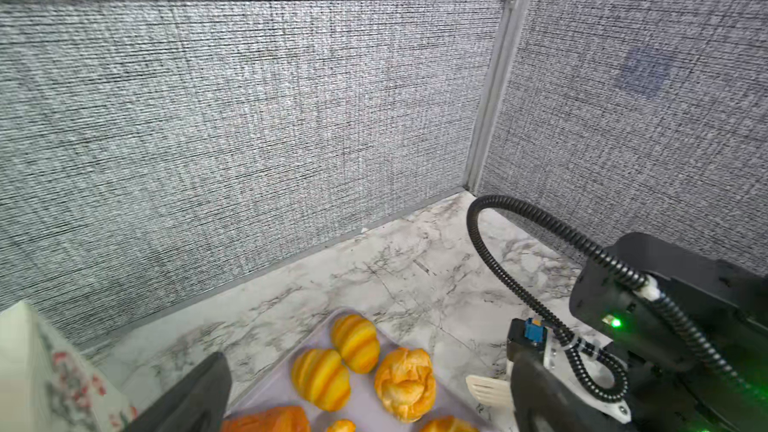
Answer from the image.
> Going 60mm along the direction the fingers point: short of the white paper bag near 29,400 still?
No.
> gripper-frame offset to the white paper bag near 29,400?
20.3cm left, 8.9cm down, 4.7cm forward.
